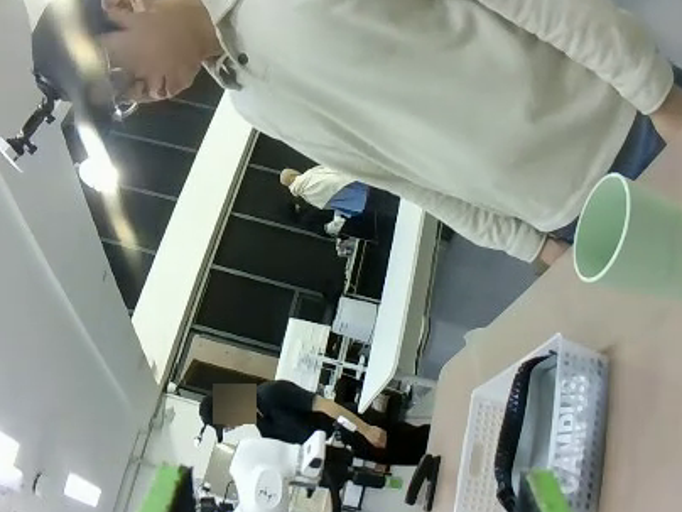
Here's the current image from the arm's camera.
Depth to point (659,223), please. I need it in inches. ~16.2 inches
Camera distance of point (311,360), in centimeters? ~518.2 centimeters
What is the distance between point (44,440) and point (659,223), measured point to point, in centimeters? ~355.2 centimeters
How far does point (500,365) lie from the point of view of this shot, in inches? ~40.4 inches
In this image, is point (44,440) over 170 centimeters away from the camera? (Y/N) Y
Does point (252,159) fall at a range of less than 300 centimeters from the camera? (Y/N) N
